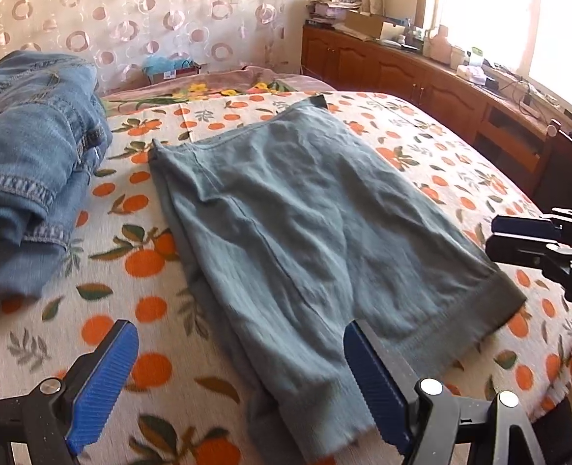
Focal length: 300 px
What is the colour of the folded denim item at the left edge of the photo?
Denim blue
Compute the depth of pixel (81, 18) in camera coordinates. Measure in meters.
Approx. 1.172 m
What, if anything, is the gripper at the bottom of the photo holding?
The gripper at the bottom of the photo is not holding anything.
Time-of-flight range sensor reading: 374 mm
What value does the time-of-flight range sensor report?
374 mm
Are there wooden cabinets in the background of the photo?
Yes, there are wooden cabinets in the background.
